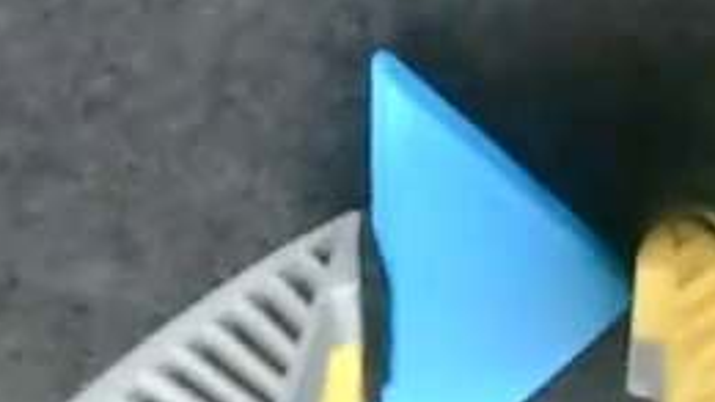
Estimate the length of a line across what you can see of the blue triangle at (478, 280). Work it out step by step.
Physical size ~ 2.2 cm
Endpoints: (386, 283), (626, 276)
Size in the image = sqrt((626 - 386)**2 + (283 - 276)**2) = 240 px
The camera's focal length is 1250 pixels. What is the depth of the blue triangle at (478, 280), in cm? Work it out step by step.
Depth = focal length * physical size / size in the image = 1250 * 2.2 / 240 = 11.5 cm
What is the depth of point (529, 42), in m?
0.110
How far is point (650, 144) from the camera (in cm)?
11.5
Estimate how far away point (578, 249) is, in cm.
11.4
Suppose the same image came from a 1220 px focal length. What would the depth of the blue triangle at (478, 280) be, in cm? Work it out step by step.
Depth = focal length * physical size / size in the image = 1220 * 2.2 / 240 = 11.2 cm
